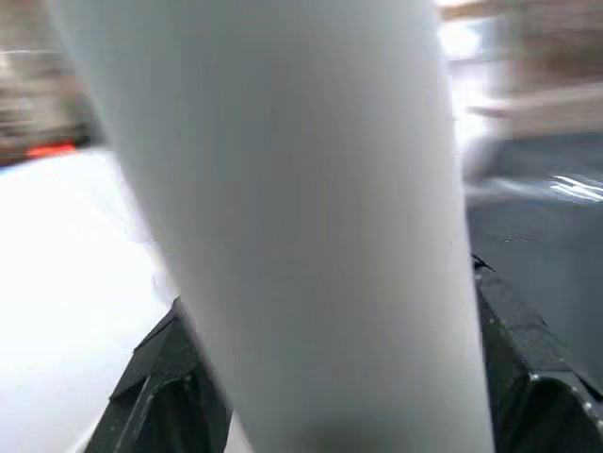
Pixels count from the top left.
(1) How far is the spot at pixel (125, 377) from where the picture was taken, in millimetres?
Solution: 66 millimetres from the camera.
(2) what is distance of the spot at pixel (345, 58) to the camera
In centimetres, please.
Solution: 4.5 centimetres from the camera.
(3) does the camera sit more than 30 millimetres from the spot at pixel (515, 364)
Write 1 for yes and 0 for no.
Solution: 1
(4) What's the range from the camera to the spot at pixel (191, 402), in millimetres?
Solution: The depth is 66 millimetres.
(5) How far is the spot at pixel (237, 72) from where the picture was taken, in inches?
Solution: That's 1.8 inches.
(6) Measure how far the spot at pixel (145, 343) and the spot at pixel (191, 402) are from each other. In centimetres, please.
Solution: My estimate is 1.5 centimetres.
